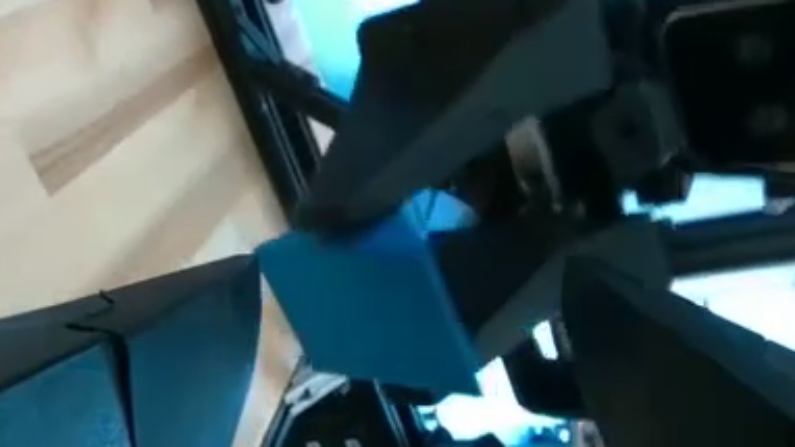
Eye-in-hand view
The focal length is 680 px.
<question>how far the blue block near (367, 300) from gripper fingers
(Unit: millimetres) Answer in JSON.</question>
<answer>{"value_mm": 11}</answer>
